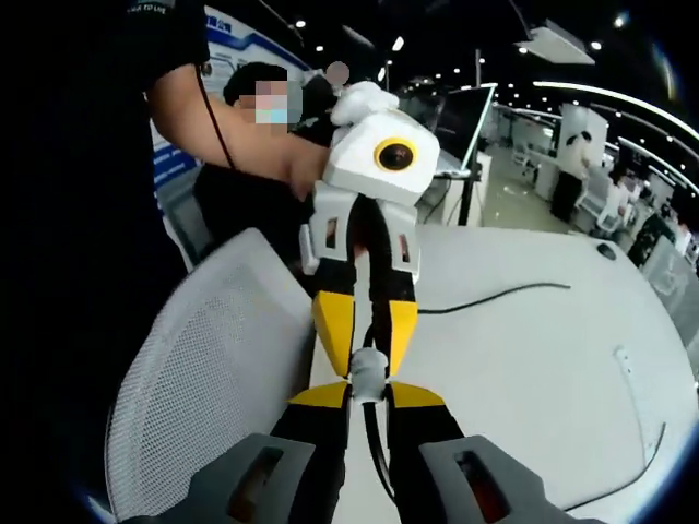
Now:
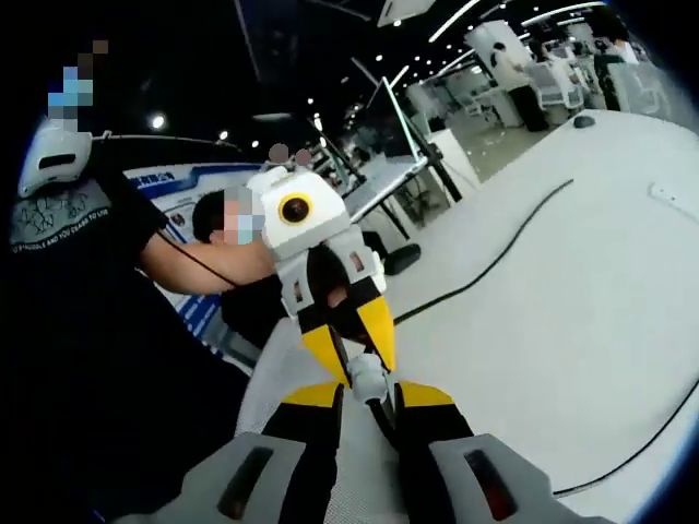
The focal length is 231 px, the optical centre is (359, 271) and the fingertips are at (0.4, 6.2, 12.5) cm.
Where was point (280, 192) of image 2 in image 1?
[395, 127]
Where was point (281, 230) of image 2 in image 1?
[363, 162]
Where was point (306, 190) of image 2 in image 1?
[418, 148]
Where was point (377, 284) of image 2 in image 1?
[414, 285]
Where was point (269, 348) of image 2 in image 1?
[225, 252]
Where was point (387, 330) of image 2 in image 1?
[405, 338]
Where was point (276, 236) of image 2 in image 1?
[353, 162]
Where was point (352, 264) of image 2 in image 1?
[399, 247]
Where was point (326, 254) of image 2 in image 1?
[374, 214]
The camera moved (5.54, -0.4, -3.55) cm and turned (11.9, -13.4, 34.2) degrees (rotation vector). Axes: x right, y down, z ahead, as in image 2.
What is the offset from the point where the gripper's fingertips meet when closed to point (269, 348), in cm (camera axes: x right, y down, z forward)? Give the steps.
In image 1: (225, 252)
Lens distortion: too large to triangulate
Estimated depth ≈ 30.1 cm
Right of the camera ≈ -13.0 cm
Down from the camera ≈ 11.2 cm
From the fingertips = (right, down, depth) - fingertips = (-13.0, 11.2, 30.1) - (0.4, 6.2, 12.5) = (-13.4, 5.0, 17.6) cm
Would closing now pinch that exact spot? no
